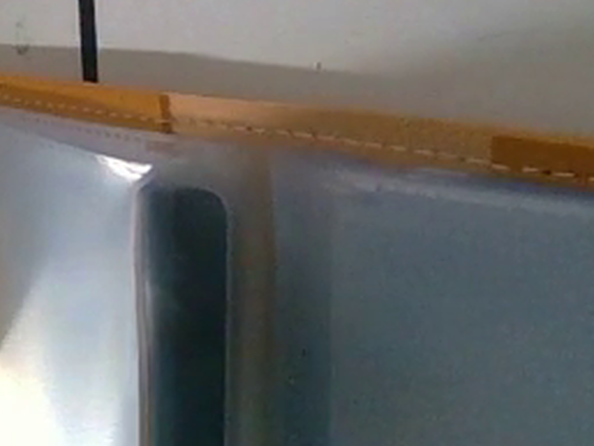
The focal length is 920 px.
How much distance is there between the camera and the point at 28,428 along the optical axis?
5.83 inches

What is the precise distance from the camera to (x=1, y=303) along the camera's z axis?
147mm

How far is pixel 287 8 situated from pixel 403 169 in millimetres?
26

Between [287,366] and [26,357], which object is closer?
[287,366]

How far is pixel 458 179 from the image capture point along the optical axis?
96mm

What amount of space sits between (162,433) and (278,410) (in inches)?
0.65

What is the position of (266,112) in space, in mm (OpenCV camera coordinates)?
(-4, -14, 115)

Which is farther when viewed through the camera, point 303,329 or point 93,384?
point 93,384

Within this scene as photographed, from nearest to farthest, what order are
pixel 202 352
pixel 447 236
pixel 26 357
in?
pixel 447 236, pixel 202 352, pixel 26 357

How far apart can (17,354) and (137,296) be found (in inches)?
1.50

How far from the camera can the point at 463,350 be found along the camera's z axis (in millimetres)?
97

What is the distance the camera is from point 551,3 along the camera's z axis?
9.2cm

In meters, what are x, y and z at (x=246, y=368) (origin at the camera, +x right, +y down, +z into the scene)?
(-0.007, 0.018, 0.117)

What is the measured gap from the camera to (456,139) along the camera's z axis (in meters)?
0.099

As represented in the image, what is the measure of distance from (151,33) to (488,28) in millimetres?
51

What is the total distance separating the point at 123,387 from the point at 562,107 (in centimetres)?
6.9

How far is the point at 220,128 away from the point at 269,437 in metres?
0.040

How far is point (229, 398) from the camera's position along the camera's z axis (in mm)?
119

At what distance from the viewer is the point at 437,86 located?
0.330ft

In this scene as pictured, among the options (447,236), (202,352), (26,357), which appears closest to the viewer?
(447,236)

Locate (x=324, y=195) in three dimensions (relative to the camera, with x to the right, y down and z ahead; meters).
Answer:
(0.003, -0.003, 0.105)

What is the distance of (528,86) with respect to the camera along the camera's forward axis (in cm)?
9.5

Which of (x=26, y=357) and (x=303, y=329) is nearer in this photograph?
(x=303, y=329)
